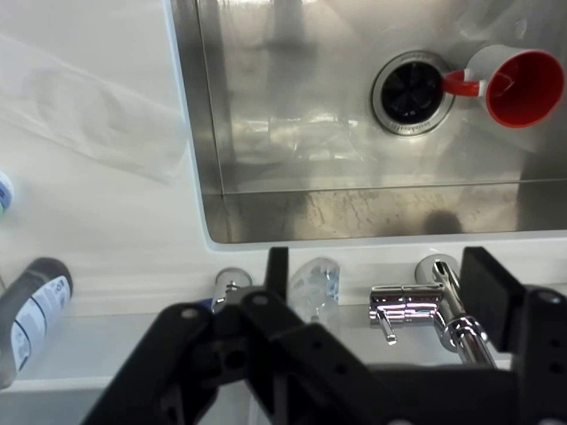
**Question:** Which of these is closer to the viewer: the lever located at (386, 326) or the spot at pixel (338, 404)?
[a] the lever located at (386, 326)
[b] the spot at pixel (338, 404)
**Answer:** [b]

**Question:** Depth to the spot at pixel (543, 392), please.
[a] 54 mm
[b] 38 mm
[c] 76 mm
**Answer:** [c]

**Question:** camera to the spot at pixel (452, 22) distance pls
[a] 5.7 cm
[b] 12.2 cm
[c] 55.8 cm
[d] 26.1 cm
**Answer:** [c]

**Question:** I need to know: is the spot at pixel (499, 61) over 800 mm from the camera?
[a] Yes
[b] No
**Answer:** [b]

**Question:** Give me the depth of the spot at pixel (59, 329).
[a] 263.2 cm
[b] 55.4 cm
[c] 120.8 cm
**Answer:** [b]

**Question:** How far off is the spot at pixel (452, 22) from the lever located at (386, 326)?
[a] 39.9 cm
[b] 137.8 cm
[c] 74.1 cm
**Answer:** [a]

